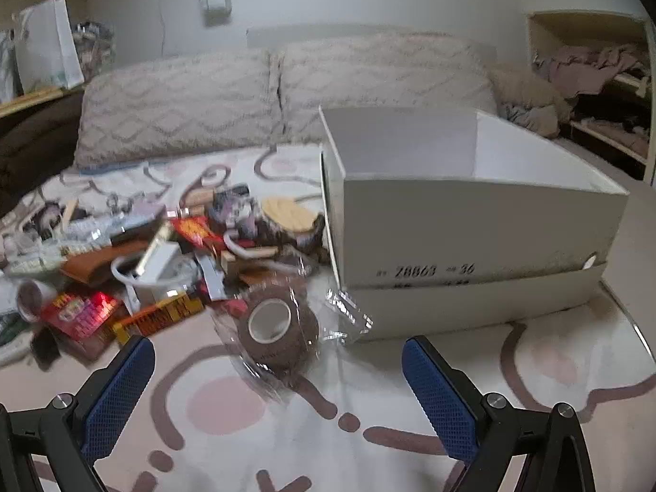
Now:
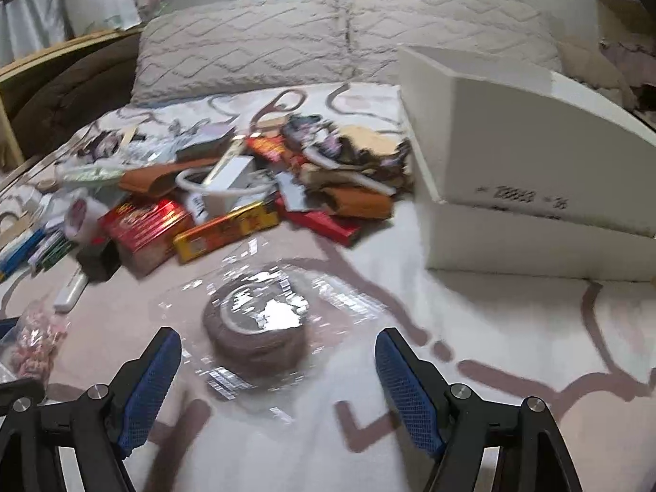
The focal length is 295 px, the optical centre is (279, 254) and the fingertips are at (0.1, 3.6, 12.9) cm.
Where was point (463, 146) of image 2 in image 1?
[358, 241]
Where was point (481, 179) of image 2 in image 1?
[379, 265]
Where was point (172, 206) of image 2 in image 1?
[107, 299]
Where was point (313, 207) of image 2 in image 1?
[232, 295]
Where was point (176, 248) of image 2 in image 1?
[114, 336]
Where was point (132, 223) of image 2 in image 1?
[72, 316]
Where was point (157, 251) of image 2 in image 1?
[98, 340]
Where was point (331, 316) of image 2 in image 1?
[248, 398]
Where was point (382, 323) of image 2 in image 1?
[294, 401]
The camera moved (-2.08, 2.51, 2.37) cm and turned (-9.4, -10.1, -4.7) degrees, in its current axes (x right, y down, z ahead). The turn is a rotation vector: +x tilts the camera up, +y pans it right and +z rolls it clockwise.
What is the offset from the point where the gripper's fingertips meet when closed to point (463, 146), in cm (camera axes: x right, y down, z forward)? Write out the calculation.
In image 1: (358, 241)
Lens distortion: too large to triangulate
Estimated depth ≈ 11.5 cm
Right of the camera ≈ 8.9 cm
Down from the camera ≈ -5.2 cm
From the fingertips = (right, down, depth) − fingertips = (8.9, -5.2, 11.5) − (0.1, 3.6, 12.9) = (8.8, -8.8, -1.4) cm
Between the fingers? no
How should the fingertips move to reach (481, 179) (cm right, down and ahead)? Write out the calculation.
In image 1: (379, 265)
Lens distortion: too large to triangulate
Estimated depth ≈ 12.1 cm
Right of the camera ≈ 10.3 cm
Down from the camera ≈ -3.8 cm
From the fingertips = (right, down, depth) − fingertips = (10.3, -3.8, 12.1) − (0.1, 3.6, 12.9) = (10.2, -7.4, -0.8) cm
Between the fingers? no
